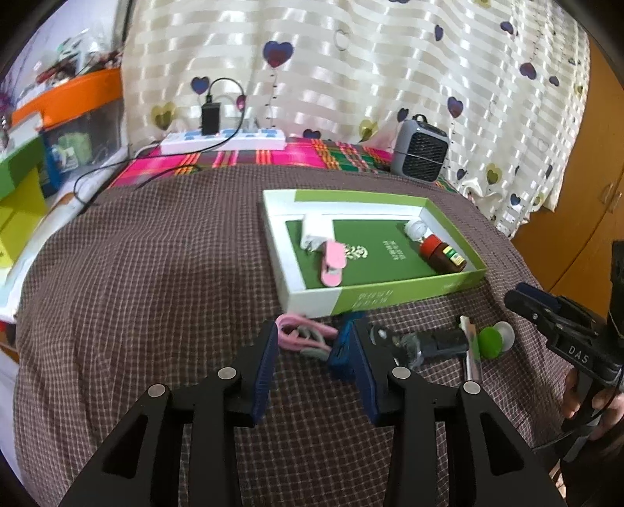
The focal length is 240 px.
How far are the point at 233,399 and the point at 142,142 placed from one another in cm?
58.4

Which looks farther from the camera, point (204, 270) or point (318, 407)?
point (204, 270)

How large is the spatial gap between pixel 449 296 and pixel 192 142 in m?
0.487

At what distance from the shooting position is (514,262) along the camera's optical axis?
1.072 ft

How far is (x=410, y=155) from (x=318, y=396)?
437mm

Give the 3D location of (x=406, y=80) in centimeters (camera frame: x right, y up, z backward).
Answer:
(22.9, 44.0, -41.2)

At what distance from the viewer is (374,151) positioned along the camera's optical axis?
22.00 inches

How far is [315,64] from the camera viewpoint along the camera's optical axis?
0.377 metres

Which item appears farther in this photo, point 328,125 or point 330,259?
point 328,125

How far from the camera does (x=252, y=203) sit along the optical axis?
0.290 meters

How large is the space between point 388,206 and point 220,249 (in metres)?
0.225

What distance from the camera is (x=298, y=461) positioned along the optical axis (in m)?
0.113

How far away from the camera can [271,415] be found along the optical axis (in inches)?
5.23

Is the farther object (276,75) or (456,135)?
(456,135)

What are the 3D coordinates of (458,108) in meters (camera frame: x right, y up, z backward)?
(0.417, 0.444, -0.475)

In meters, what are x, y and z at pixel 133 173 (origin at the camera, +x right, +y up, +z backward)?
(-0.309, 0.159, -0.313)

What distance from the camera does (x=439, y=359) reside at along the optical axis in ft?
0.563

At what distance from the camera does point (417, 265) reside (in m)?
0.260

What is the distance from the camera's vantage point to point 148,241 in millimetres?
210

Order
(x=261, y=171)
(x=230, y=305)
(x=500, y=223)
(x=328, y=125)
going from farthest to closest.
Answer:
(x=500, y=223)
(x=328, y=125)
(x=261, y=171)
(x=230, y=305)

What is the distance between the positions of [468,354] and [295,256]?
19.6 cm

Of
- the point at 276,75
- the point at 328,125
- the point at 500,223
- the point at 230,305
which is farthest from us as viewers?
the point at 500,223

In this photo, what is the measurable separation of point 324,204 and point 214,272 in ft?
0.506
